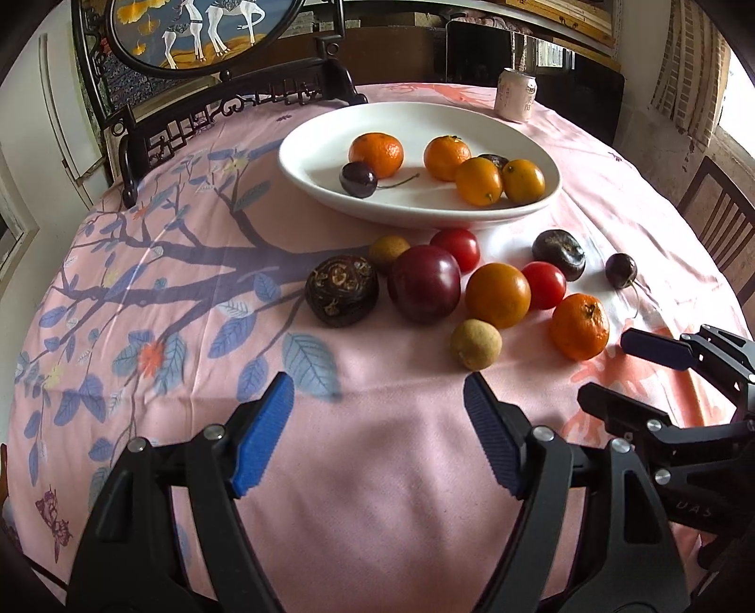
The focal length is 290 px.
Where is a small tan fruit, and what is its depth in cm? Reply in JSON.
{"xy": [475, 341], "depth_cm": 13.1}
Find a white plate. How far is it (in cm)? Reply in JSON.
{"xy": [313, 154], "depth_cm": 25.2}
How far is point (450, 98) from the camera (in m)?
0.43
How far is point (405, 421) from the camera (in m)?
0.13
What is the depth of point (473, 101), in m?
0.43
